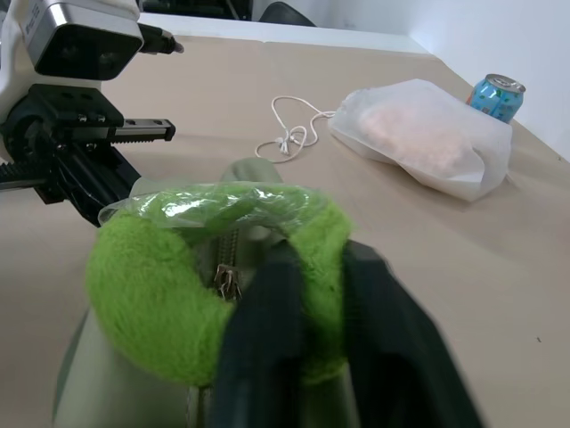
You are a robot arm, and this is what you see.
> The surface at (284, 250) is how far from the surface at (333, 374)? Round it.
approximately 0.03 m
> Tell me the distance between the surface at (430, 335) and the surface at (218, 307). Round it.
approximately 0.05 m
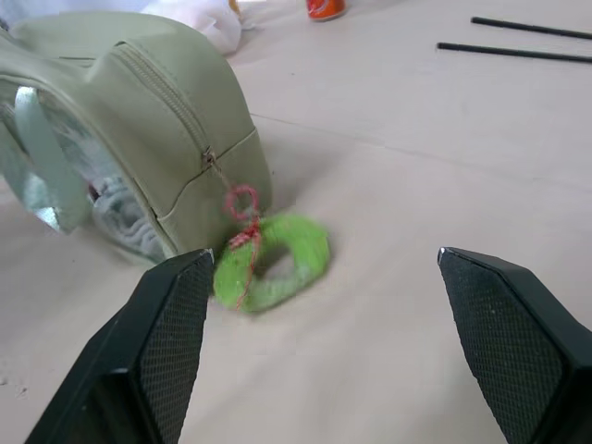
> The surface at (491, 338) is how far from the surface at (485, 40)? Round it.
approximately 0.39 m
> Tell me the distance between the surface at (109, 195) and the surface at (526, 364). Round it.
approximately 0.26 m
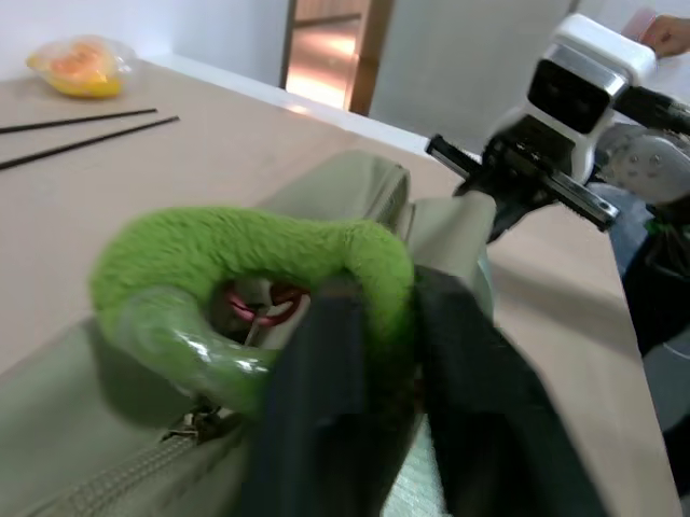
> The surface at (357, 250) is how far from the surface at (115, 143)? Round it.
approximately 0.44 m
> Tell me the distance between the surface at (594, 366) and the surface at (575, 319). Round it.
approximately 0.05 m
